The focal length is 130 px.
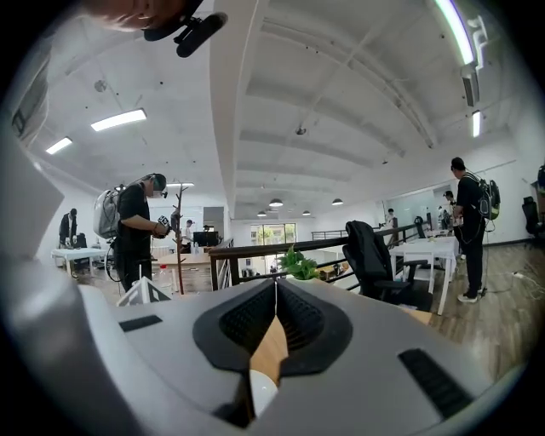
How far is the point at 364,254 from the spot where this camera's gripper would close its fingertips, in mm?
1227

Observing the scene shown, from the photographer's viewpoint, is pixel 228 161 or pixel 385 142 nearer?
pixel 228 161

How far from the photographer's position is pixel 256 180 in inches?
209.00

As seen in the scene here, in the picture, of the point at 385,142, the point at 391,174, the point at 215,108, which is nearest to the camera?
the point at 215,108

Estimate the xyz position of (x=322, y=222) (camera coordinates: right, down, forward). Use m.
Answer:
(2.556, 0.322, 6.791)

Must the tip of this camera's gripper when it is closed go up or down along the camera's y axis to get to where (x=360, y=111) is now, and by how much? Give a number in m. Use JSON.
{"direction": "up", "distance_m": 2.427}

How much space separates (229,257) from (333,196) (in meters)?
7.324

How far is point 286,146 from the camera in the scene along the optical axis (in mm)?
3516

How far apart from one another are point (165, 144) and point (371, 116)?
18.028 ft

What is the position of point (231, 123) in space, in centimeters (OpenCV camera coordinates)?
(-41.8, -88.9, 103.1)

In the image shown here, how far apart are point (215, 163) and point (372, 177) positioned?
22.558ft

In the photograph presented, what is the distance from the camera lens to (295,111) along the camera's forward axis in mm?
2340

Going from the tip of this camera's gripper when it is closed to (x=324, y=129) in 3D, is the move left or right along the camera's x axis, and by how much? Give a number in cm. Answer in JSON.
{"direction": "right", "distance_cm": 129.4}

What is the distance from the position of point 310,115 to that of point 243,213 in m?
5.422

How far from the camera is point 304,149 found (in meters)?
3.651

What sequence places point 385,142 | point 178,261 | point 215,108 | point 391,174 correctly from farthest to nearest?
point 391,174 → point 385,142 → point 178,261 → point 215,108

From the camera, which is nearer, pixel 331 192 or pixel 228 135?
pixel 228 135

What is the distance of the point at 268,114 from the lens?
2.402 metres

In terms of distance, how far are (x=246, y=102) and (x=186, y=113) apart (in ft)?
4.545

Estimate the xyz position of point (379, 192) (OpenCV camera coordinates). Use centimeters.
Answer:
(523.0, -124.7, 541.6)

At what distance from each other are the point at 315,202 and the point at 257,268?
475.7cm

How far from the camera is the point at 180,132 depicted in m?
2.533

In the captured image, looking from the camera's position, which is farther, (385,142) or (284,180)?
(284,180)

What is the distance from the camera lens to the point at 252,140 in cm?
320.1

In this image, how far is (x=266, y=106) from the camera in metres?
2.187

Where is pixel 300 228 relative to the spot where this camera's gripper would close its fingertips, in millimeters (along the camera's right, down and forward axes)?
(1358, 594, 6825)

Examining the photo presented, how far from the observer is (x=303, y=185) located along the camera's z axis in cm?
616.6
